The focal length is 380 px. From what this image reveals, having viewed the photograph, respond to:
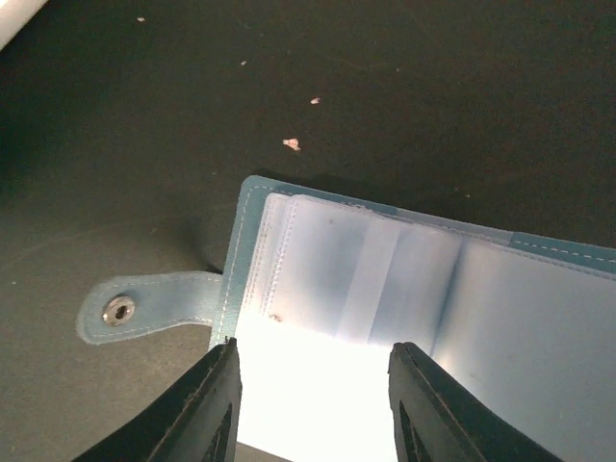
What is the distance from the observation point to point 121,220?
0.156m

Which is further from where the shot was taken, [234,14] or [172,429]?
[234,14]

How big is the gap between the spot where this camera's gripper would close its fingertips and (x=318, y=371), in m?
0.041

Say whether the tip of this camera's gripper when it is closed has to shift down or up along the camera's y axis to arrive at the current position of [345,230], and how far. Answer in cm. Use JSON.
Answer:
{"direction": "up", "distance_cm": 3.4}

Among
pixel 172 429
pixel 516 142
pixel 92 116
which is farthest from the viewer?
pixel 92 116

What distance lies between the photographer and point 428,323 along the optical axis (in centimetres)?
12.3

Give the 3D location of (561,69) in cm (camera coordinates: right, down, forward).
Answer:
(8.9, -5.6, 12.8)

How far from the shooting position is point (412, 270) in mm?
121

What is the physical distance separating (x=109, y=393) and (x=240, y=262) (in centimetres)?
8.5

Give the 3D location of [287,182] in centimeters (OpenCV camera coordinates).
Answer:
(-0.6, -1.9, 14.5)

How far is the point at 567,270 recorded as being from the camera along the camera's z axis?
0.094m

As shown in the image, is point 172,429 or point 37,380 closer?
point 172,429

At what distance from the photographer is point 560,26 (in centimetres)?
12.7

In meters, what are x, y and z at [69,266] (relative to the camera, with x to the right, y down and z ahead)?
(-0.101, 0.015, 0.161)

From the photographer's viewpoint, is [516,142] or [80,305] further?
[80,305]

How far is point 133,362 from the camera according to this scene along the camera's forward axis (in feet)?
0.522

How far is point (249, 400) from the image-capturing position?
0.468 ft

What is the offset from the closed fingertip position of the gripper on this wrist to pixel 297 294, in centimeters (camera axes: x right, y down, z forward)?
(-0.5, -1.2, 3.7)

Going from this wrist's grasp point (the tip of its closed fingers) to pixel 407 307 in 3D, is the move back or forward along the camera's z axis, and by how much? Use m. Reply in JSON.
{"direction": "forward", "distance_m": 0.028}

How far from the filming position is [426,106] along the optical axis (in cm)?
13.5

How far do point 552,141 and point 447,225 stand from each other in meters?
0.046

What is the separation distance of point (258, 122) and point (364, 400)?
0.109 metres

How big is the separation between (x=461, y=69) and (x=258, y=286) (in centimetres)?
10.6

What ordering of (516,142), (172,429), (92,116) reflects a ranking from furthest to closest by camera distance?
(92,116) → (516,142) → (172,429)

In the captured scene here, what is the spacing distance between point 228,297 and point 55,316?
8.2 centimetres

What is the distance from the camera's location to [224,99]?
0.146 m

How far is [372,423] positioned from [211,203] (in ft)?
0.330
